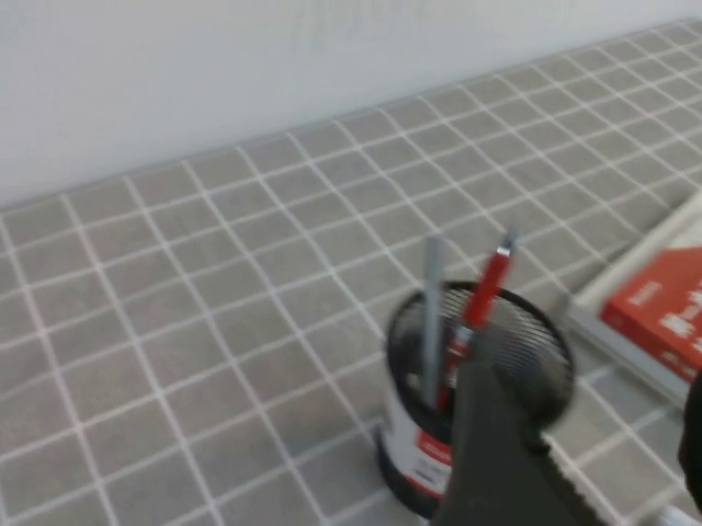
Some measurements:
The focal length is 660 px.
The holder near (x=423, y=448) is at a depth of 326 millimetres.
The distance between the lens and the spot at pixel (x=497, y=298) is 352 millimetres.
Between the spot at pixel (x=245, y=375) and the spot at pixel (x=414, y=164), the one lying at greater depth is the spot at pixel (x=414, y=164).
